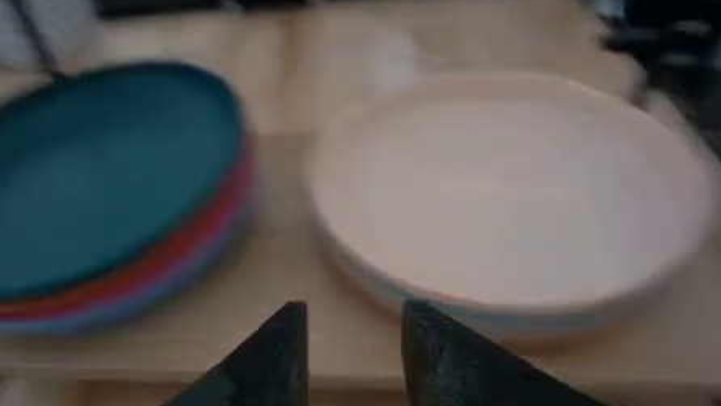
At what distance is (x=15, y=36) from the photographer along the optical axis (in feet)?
1.977

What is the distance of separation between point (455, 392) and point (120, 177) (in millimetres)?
276

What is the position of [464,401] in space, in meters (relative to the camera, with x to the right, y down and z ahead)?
(0.014, 0.028, 0.072)

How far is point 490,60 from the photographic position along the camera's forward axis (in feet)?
1.936

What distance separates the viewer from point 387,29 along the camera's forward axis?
0.664 meters

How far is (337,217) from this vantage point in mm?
290

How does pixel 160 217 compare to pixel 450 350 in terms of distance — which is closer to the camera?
pixel 450 350

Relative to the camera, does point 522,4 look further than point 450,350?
Yes

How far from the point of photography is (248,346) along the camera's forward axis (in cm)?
8.0

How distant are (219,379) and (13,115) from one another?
35.3 centimetres

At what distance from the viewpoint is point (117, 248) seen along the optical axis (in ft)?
0.832

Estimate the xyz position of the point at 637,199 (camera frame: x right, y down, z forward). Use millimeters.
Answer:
(151, -1, 300)

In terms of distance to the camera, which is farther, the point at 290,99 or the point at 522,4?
the point at 522,4

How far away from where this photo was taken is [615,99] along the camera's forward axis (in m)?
0.336

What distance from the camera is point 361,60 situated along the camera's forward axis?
59.9 centimetres

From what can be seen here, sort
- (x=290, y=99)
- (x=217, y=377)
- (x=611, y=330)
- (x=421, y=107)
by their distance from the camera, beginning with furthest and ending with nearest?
(x=290, y=99) → (x=421, y=107) → (x=611, y=330) → (x=217, y=377)

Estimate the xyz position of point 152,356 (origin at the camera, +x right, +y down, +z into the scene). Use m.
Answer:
(-0.104, 0.077, 0.249)

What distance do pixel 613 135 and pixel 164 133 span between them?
274mm

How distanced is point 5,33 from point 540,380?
28.70 inches

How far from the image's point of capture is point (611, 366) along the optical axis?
24.8cm

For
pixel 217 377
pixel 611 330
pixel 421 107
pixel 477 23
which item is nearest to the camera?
pixel 217 377

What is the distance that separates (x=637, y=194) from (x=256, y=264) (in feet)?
0.708

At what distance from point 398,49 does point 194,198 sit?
409mm
